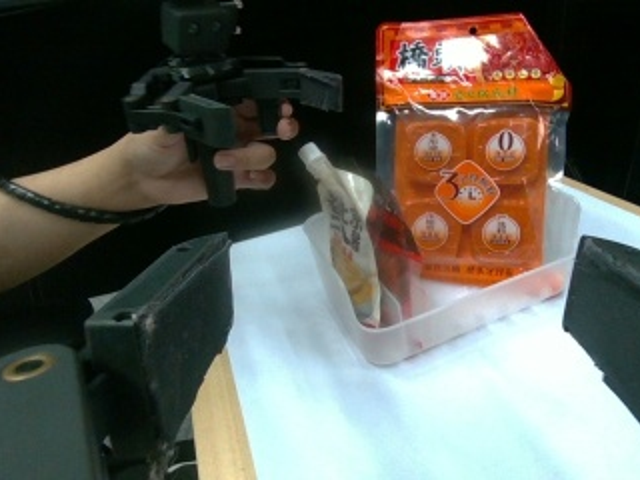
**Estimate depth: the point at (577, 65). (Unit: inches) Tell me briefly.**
About 54.1 in.

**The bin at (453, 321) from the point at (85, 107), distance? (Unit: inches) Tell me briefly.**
I get 36.7 in.

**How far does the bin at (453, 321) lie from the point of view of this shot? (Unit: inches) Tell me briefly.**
Around 14.2 in.

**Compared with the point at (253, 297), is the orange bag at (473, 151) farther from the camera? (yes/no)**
No

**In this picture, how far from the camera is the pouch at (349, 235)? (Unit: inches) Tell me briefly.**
Maybe 14.0 in.

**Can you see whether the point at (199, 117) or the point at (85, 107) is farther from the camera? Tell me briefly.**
The point at (85, 107) is the more distant one.

